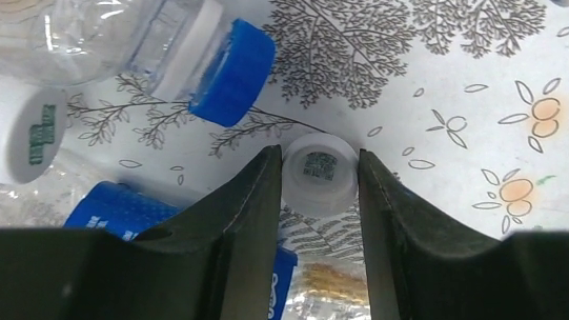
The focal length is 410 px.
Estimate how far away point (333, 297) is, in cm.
18.9
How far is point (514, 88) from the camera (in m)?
0.142
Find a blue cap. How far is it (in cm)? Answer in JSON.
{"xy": [235, 78], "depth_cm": 10.7}
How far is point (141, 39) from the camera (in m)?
0.100
